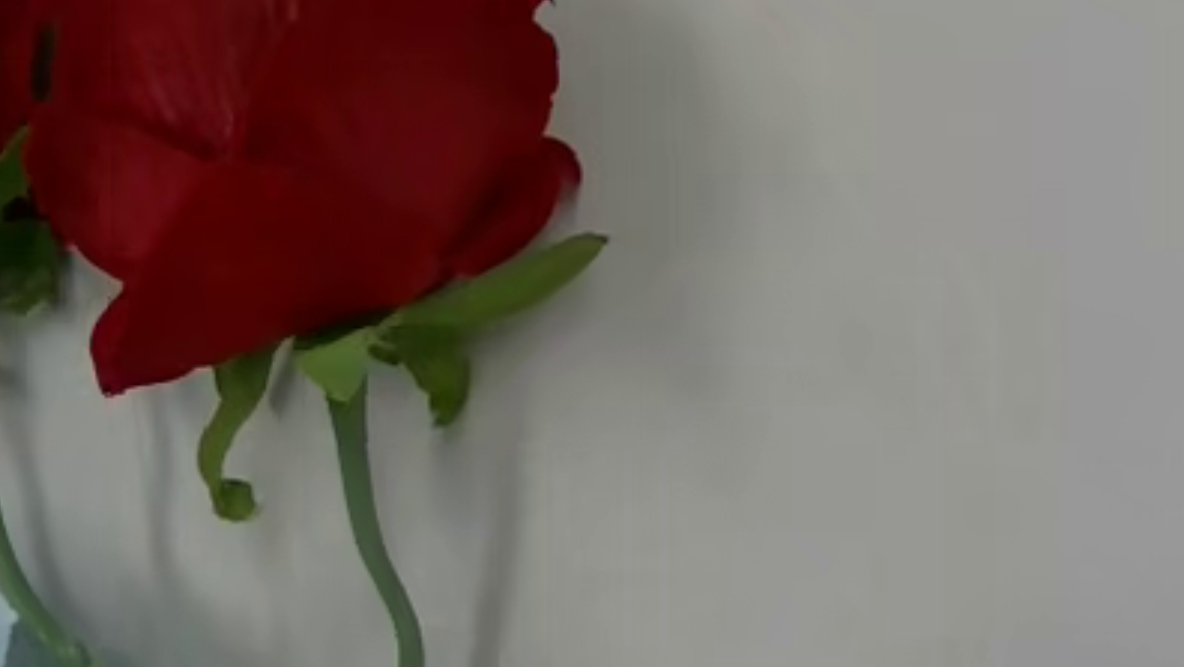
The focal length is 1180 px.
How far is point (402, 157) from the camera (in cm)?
16.1
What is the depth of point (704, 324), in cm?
20.0
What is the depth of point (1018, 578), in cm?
18.7
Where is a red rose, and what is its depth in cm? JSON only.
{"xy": [234, 106], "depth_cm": 14.9}
